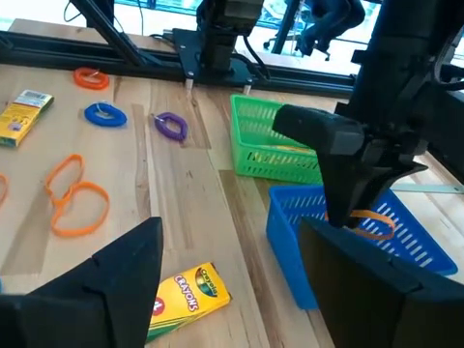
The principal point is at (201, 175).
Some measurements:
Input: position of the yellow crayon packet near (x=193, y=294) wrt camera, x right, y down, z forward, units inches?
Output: (-0.4, 3.9, 10.2)
